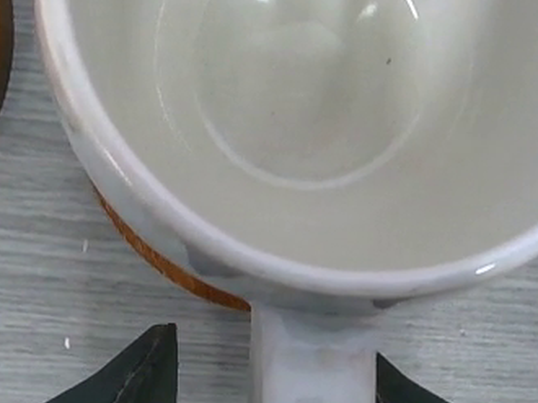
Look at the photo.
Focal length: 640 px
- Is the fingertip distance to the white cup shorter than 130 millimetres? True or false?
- True.
